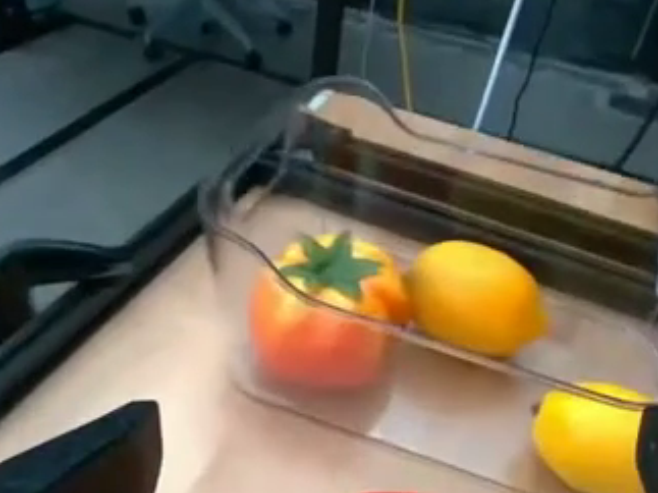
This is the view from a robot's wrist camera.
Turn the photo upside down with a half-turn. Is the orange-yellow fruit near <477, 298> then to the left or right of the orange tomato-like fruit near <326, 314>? left
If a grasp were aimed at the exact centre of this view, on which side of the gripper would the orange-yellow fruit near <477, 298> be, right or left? right
